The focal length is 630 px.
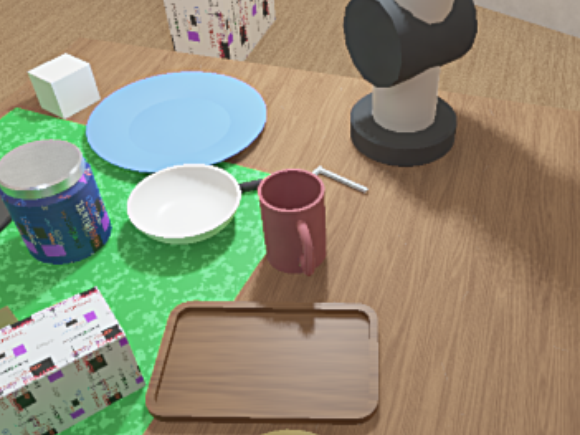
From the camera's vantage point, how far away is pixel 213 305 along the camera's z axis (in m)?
0.635

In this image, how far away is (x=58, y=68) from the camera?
2.943 ft

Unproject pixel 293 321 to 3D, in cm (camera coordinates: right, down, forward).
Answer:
(0.4, 10.3, 62.2)

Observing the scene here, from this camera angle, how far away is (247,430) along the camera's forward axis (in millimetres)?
544

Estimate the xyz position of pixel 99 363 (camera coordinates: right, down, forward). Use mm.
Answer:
(-154, 120, 537)

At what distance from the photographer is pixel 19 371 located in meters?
0.516

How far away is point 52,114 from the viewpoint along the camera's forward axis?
91.9 centimetres

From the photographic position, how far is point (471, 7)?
0.708 m

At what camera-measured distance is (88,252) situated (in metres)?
0.700

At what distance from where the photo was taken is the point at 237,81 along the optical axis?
930mm

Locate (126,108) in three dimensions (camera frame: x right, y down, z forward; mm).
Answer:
(-220, -148, 904)

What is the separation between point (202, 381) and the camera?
581 millimetres
